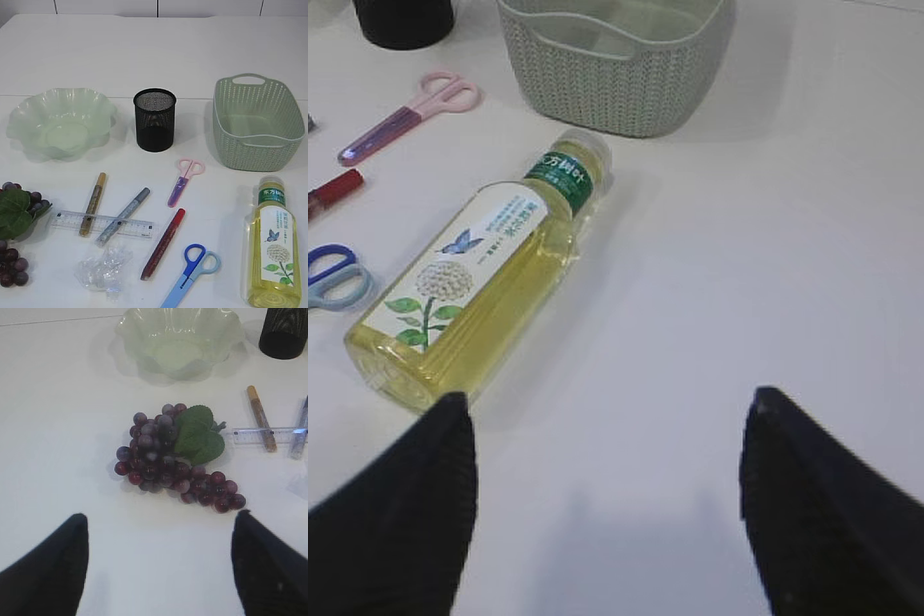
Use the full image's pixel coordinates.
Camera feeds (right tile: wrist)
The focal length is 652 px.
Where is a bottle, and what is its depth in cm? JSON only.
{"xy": [483, 278], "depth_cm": 33.8}
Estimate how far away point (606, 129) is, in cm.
49.3
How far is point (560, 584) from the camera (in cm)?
30.6
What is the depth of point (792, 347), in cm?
38.8
